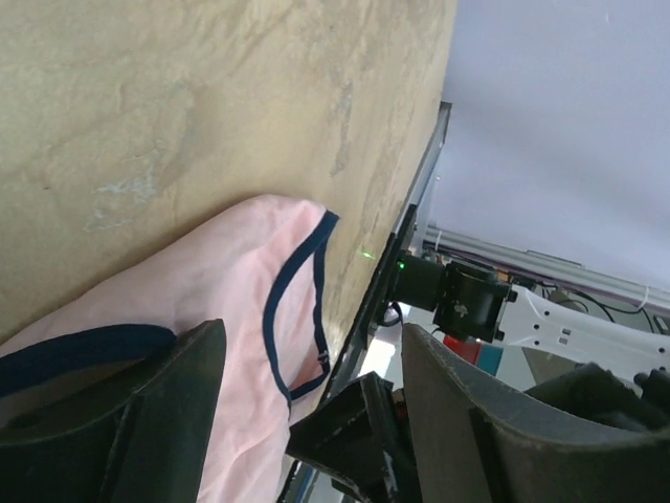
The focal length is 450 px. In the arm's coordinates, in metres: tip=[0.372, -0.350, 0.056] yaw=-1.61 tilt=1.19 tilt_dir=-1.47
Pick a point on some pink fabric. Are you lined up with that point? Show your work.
Pink fabric: at (206, 278)
Going straight down, the gripper lands at: (228, 301)
Error right in the image ~ -0.007 m
Error up in the image ~ 0.016 m
Image right, in the arm's axes = (cos(yaw), sin(yaw)) = (cos(-1.61), sin(-1.61)) = (-0.039, -0.999)
Image up, in the arm's axes = (-sin(yaw), cos(yaw)) = (0.999, -0.039)
Move = error right * image right + error up * image up = -0.007 * (-0.039, -0.999) + 0.016 * (0.999, -0.039) = (0.016, 0.006) m
Goal = tip + move = (0.372, -0.350) + (0.016, 0.006) = (0.388, -0.344) m
Distance to move = sqrt(0.016**2 + 0.006**2) = 0.017 m
Lined up (within 0.02 m)? 0.017 < 0.02, so yes
